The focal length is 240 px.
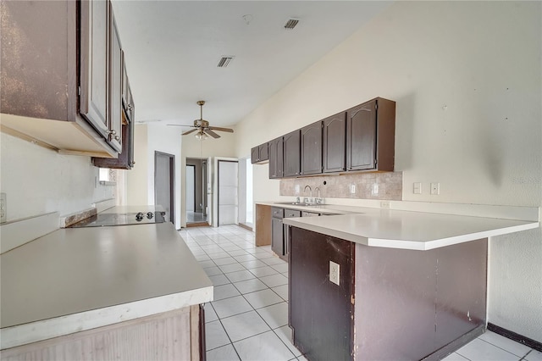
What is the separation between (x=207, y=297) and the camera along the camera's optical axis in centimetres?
71

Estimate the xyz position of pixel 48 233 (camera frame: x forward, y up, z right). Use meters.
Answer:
(1.42, -0.31, -1.32)

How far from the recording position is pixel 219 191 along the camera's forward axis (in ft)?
23.2

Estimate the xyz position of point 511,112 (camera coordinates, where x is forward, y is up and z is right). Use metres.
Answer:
(1.86, 0.53, 1.86)

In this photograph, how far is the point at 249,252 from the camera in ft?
14.1

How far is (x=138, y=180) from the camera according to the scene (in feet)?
19.2

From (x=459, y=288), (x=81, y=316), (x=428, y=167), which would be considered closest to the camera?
(x=81, y=316)

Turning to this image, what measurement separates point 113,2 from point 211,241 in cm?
418

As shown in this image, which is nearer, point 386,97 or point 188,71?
point 386,97

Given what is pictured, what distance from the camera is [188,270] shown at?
0.83 metres

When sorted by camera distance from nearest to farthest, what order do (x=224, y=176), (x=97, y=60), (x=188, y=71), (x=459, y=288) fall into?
1. (x=97, y=60)
2. (x=459, y=288)
3. (x=188, y=71)
4. (x=224, y=176)

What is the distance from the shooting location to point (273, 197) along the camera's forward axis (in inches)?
215

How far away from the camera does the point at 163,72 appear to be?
3.84m

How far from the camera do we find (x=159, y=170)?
6621mm

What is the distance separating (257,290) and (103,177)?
2.46 meters

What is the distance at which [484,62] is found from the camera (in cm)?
200

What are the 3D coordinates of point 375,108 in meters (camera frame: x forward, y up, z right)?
(2.62, 0.79, 1.15)

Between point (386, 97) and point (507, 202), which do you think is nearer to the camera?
point (507, 202)

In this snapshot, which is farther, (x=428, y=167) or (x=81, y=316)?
(x=428, y=167)

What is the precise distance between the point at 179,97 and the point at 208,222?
13.0 ft

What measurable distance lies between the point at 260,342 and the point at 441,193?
6.83ft

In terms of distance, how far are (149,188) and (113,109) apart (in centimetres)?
502

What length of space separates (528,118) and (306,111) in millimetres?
2932
